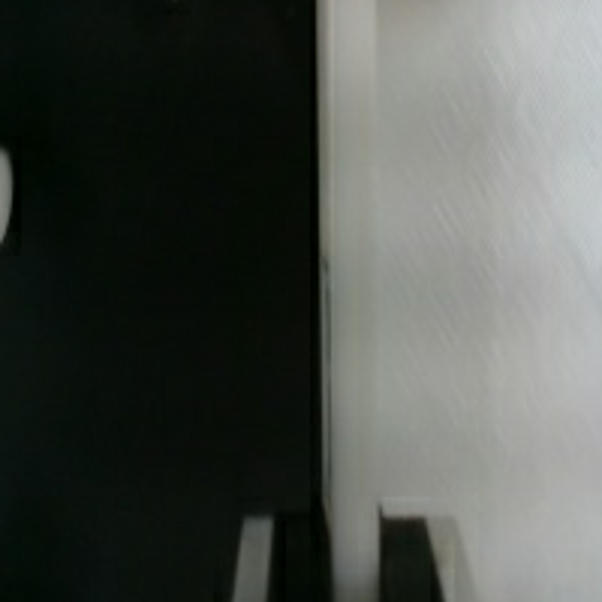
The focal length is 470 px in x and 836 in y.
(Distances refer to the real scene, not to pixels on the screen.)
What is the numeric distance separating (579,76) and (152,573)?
17.7 centimetres

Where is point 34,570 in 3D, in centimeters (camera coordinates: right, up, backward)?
(-10.0, -5.7, -18.3)

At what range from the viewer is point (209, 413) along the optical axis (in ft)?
0.62

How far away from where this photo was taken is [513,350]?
0.14 m

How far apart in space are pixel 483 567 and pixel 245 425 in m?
0.09

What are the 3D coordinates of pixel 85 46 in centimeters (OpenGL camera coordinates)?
(-8.0, 5.3, -18.0)

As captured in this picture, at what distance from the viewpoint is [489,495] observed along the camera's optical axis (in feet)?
0.46

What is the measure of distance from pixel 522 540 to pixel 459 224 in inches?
2.22

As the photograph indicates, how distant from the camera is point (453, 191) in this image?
0.457 ft

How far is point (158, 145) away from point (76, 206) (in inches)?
1.27

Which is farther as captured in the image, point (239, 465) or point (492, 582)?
point (239, 465)

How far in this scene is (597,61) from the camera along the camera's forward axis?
5.44 inches

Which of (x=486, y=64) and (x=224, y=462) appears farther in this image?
(x=224, y=462)

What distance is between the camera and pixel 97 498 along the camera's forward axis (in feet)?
0.60

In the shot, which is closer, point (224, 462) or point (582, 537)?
point (582, 537)

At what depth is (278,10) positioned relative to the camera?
0.19m

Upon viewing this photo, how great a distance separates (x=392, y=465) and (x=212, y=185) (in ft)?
0.31

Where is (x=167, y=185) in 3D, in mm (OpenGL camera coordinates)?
(-51, 25, -184)

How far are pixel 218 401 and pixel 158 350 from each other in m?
0.03

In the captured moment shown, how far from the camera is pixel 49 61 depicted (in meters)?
0.18

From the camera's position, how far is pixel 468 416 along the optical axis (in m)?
0.14
